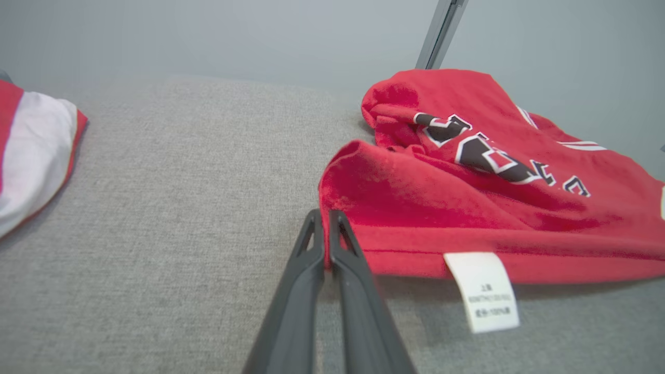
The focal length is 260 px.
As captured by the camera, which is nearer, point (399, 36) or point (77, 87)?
point (77, 87)

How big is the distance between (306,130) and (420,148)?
104 mm

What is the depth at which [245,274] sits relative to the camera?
5.03 inches

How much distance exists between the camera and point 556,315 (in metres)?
0.139

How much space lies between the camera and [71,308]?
0.105m

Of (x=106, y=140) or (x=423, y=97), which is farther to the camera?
(x=423, y=97)

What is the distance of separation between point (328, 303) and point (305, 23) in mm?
559

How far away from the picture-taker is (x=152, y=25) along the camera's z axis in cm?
49.1

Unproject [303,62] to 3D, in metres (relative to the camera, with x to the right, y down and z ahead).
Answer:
(-0.066, -0.268, 0.578)

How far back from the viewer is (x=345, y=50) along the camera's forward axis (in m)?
0.572

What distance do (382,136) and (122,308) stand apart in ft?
0.663

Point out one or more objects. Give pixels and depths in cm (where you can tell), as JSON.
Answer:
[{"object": "garment", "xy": [467, 208], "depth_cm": 13.9}, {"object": "care label", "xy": [486, 290]}, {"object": "table", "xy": [182, 182], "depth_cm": 16.6}, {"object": "post", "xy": [441, 31], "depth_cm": 57.5}]

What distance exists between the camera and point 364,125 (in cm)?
26.4

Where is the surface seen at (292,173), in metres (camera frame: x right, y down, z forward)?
(-0.029, -0.005, 0.188)

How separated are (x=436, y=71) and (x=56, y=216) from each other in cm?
33.7

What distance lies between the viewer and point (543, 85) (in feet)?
2.243

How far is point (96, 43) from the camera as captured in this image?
1.628ft

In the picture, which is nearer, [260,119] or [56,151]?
[56,151]
